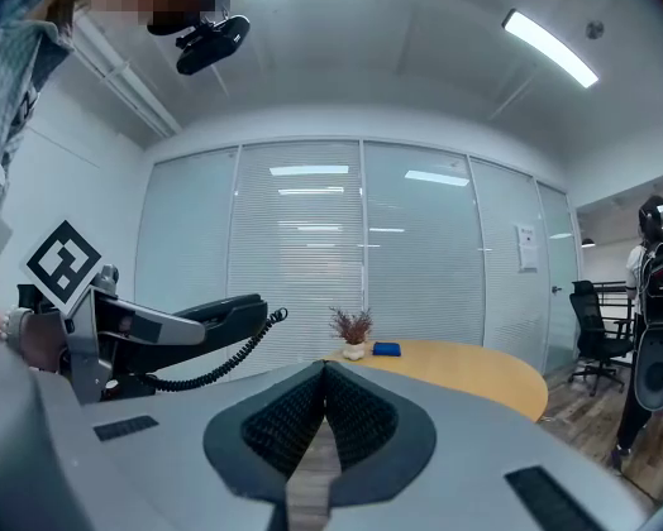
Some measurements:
Q: Give me the depth of point (x=358, y=233).
(A) 138 centimeters
(B) 69 centimeters
A: A
Q: Please tell me the depth of point (x=408, y=315) as seen from the camera.
(A) 68 centimeters
(B) 133 centimeters
A: B
Q: need distance point (x=435, y=224) to point (x=448, y=156)
(A) 45 centimeters
(B) 72 centimeters
A: B
Q: What's the camera depth reading for point (x=448, y=156)?
(A) 16 centimeters
(B) 33 centimeters
(C) 70 centimeters
(D) 147 centimeters
A: D
Q: Let me know the depth of point (x=189, y=283).
(A) 70 centimeters
(B) 133 centimeters
A: B
Q: Depth reading at point (x=435, y=224)?
(A) 54 centimeters
(B) 140 centimeters
(C) 87 centimeters
(D) 33 centimeters
A: B
Q: How far is point (x=313, y=142) from where the picture was taken?
(A) 145 centimeters
(B) 310 centimeters
A: A
